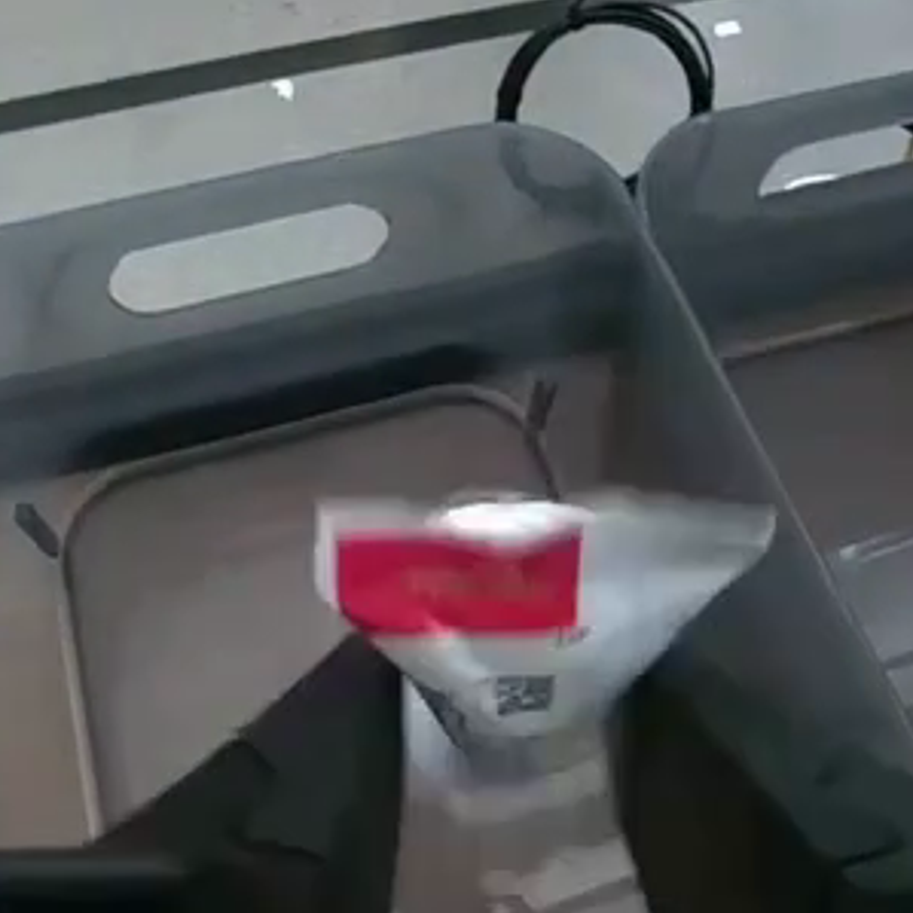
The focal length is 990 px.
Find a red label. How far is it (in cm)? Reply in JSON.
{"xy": [422, 587], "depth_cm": 7.2}
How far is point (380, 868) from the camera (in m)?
0.081
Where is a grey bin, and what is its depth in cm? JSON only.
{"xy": [132, 441], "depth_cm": 24.1}
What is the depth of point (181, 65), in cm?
159.3
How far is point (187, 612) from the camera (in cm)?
23.3
